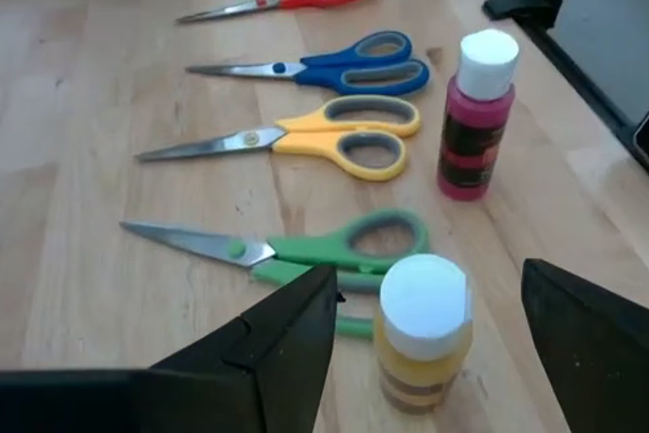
Prompt: Of the statements the magenta bottle at (x=473, y=114) is nearer or the yellow paint bottle at (x=420, y=334) is nearer, regarding closeness to the lens, which one is an error?
Response: the magenta bottle is nearer

Prompt: If this photo were flipped top-to-bottom, would the yellow paint bottle at (x=420, y=334) appear to the left or right of the green scissors at (x=291, y=253)?
Response: right

Prompt: Is the list [the magenta bottle at (x=473, y=114), the green scissors at (x=291, y=253)] already sorted by image x from smallest to largest, with x growing rightward?
Response: no

Prompt: Counting the yellow scissors at (x=303, y=142) and the magenta bottle at (x=473, y=114), how many lie further right in the image than the magenta bottle at (x=473, y=114): none or one?
Response: none

Prompt: Which direction, right or left as seen in the image, should the yellow paint bottle at (x=420, y=334) be nudged to get it closer to the yellow scissors at (x=303, y=142)?
Response: left

Prompt: Would an on-camera flash light the magenta bottle at (x=473, y=114) less strongly than the yellow paint bottle at (x=420, y=334)?
Response: yes

